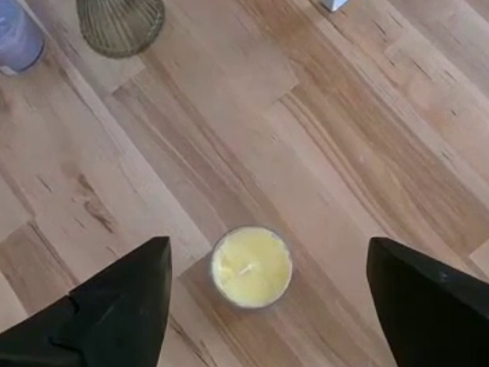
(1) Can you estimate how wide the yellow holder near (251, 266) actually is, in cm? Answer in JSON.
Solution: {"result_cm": 5.1}
